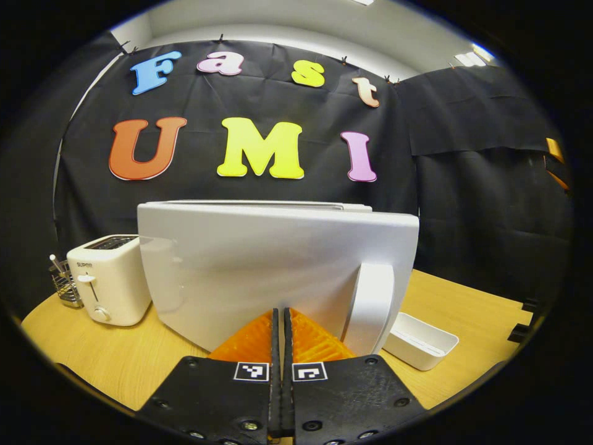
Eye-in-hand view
Is the spot at 431,172 nearer to the camera than the spot at 414,237, or the other way round?
(1) the spot at 414,237 (2) the spot at 431,172
1
Relative to the camera, is the spot at 280,269 farther off than the spot at 233,344?
(1) Yes (2) No
1
what is distance of the spot at 438,217 to the camera
(1) 1941 millimeters (2) 4234 millimeters (3) 9236 millimeters (4) 890 millimeters
4
distance the spot at 262,219 and the spot at 431,172
(1) 1155 millimeters (2) 527 millimeters
1
What's the camera depth reading for the spot at 262,219?
(1) 96 millimeters (2) 143 millimeters
2
